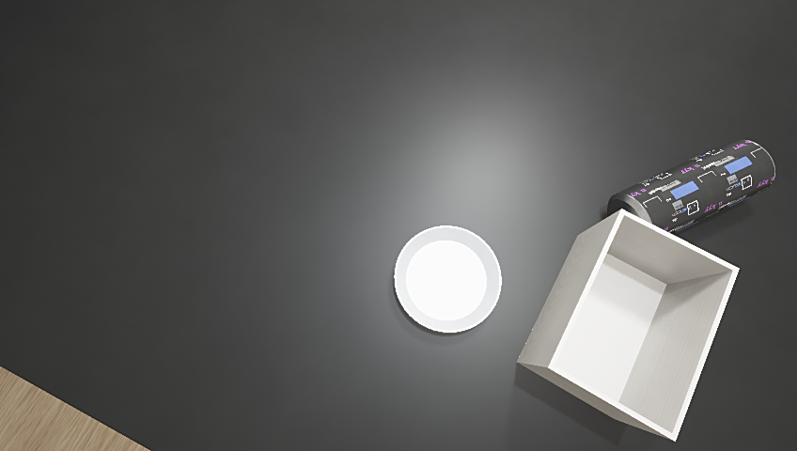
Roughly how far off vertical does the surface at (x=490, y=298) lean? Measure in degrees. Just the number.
34
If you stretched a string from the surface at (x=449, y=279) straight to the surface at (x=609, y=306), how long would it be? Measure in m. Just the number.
0.145
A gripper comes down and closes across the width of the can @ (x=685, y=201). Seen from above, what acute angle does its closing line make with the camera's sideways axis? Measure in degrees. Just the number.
67
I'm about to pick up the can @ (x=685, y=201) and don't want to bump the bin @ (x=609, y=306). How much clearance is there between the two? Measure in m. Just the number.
0.007
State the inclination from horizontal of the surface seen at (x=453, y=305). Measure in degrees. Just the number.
0
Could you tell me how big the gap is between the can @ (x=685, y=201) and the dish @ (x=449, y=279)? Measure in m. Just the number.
0.117
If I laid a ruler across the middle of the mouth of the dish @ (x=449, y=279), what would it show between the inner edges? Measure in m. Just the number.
0.092
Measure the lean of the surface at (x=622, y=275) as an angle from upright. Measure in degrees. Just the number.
90
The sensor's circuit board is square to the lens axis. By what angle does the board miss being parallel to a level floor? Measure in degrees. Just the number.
16
